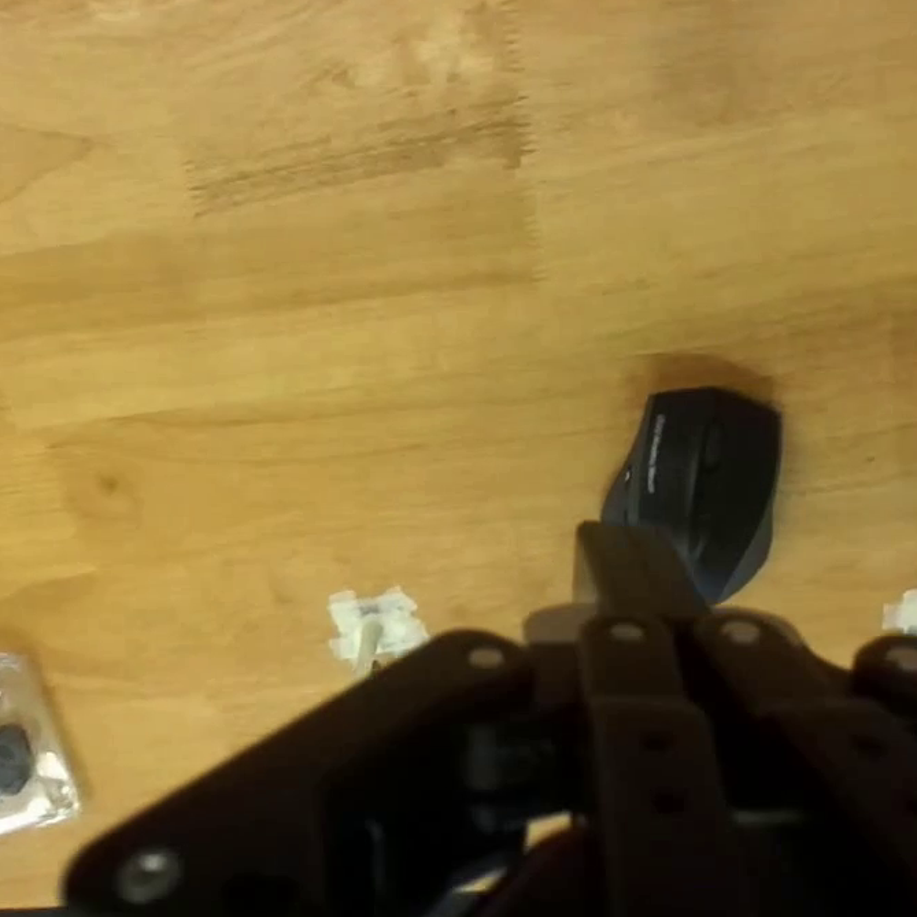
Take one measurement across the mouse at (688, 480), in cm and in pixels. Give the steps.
True size ≈ 6.2 cm
Edge pixels: (628, 454), (772, 517)
Size in the image = √((772 − 628)² + (517 − 454)²) = 157 px
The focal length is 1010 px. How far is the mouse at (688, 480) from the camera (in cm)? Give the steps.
Depth = focal length × true size ÷ size in the image = 1010 × 6.2 ÷ 157 = 39.9 cm
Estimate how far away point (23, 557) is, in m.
0.487
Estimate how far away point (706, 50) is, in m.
0.356
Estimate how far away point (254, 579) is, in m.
0.477
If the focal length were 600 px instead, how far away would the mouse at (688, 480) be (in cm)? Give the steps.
Depth = focal length × true size ÷ size in the image = 600 × 6.2 ÷ 157 = 23.7 cm
